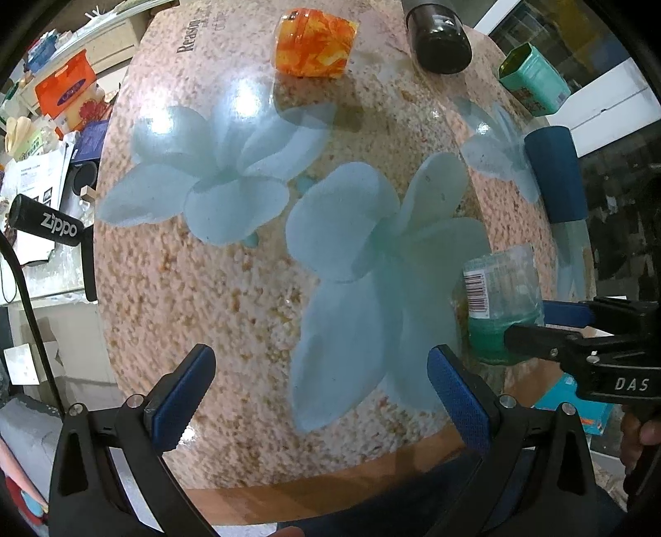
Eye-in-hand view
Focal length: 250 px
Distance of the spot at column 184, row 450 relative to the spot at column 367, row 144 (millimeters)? 270 millimetres
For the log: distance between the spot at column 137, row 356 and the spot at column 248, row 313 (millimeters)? 90 millimetres
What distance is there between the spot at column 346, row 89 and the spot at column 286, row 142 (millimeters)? 82 millimetres
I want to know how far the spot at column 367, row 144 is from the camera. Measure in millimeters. 175 millimetres
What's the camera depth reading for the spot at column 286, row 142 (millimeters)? 164 millimetres
